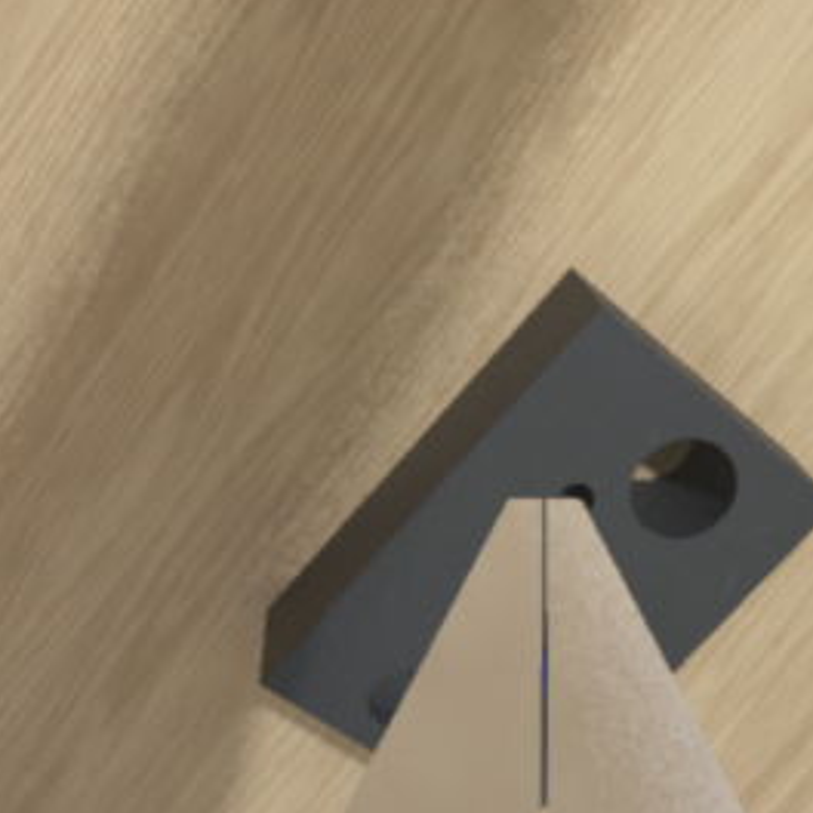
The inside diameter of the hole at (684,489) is 3.0 cm.
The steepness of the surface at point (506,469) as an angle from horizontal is 0 degrees.
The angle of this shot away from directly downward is 23 degrees.
